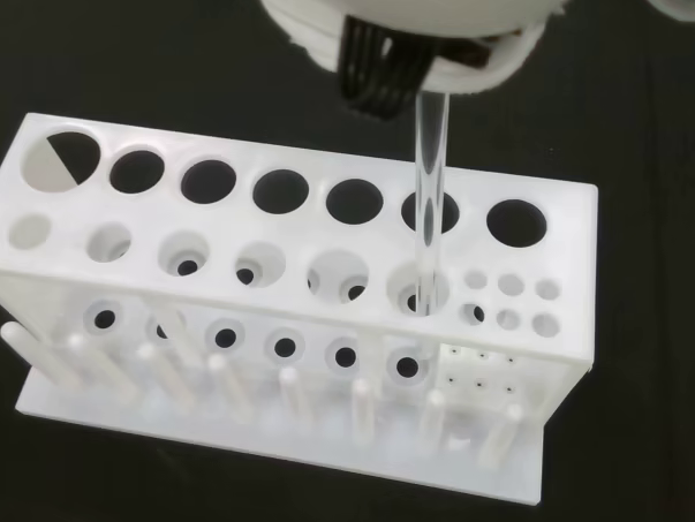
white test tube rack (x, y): (285, 294)
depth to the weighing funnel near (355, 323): no weighing funnel visible
